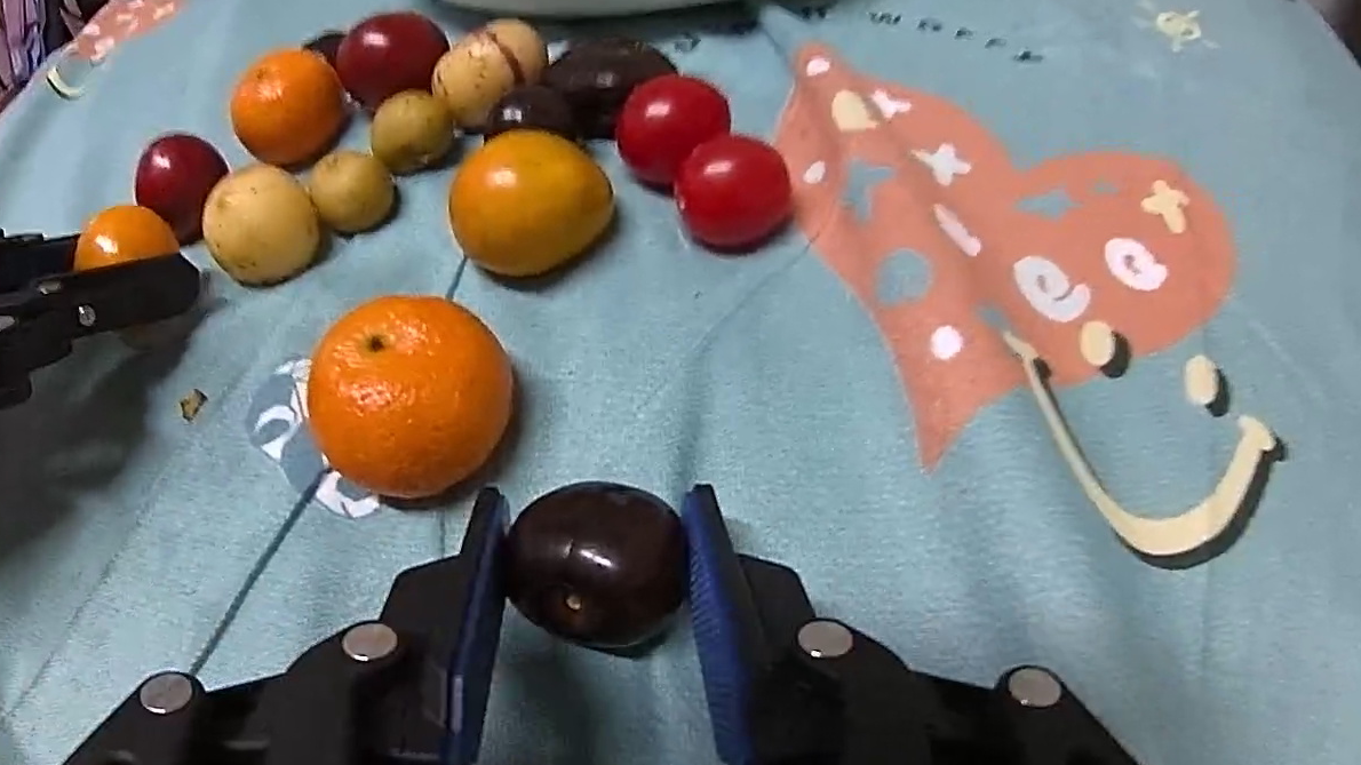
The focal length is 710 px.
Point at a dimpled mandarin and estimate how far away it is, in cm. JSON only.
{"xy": [411, 396], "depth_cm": 13.1}
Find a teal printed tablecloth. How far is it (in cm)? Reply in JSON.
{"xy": [953, 557], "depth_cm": 11.3}
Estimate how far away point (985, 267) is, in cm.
15.6
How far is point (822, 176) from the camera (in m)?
0.184
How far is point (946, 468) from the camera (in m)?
0.122
